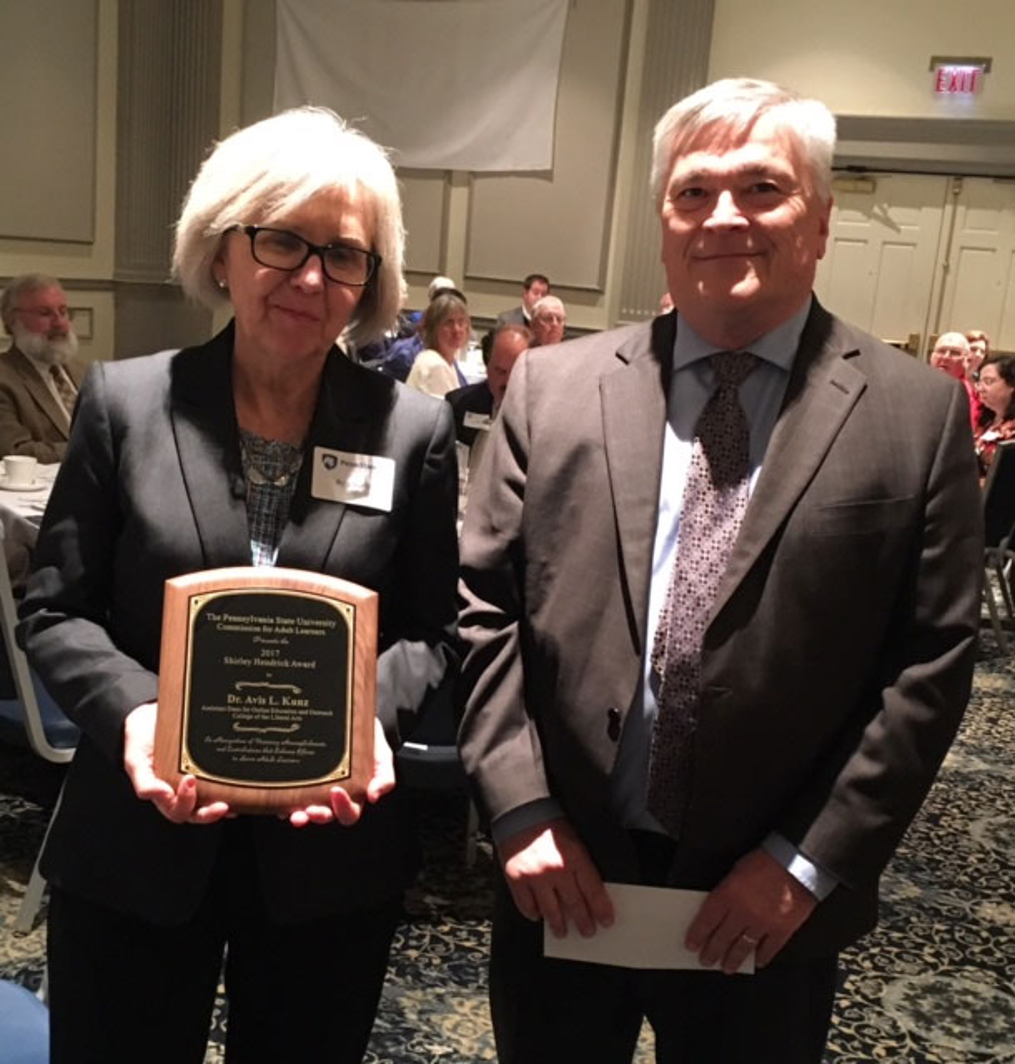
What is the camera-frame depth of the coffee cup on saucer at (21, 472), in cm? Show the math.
Edge pixels: (2, 472), (38, 472)
True size across the line of sight ≈ 11.3 cm
Size in the image = 38 - 2 = 36 px
Focal length ≈ 1120 px
Depth = focal length · true size / size in the image = 1120 · 11.3 / 36 = 351.6 cm
